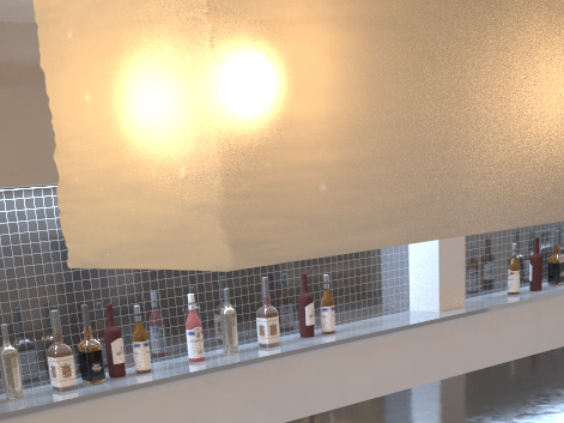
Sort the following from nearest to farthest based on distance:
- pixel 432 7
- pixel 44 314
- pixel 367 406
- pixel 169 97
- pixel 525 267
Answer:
1. pixel 169 97
2. pixel 432 7
3. pixel 367 406
4. pixel 44 314
5. pixel 525 267

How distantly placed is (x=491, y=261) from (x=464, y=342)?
1.66ft

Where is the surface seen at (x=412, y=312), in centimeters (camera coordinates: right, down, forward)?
(43, 33, 334)

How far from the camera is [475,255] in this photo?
11.9 ft

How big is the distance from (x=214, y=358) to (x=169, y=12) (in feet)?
4.56

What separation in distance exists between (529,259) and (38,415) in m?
2.19

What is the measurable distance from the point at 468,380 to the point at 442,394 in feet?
0.54

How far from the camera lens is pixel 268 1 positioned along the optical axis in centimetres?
147

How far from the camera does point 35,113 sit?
2.36m

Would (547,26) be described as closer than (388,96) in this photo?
No

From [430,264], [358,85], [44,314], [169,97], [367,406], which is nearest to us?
[169,97]

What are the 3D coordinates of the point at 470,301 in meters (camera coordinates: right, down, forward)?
(0.65, 0.31, 3.50)

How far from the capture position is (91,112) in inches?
64.1

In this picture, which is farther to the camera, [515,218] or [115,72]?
[515,218]

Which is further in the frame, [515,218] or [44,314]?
[44,314]

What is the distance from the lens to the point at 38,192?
2.50 metres

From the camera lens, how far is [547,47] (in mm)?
1892

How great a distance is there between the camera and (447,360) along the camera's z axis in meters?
3.19

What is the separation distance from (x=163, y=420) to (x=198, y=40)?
1.27 metres

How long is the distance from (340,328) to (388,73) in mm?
1550

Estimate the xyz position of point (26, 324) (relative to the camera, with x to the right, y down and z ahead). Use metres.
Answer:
(-0.63, 0.27, 2.45)

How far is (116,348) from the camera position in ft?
8.22

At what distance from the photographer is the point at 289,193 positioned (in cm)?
149
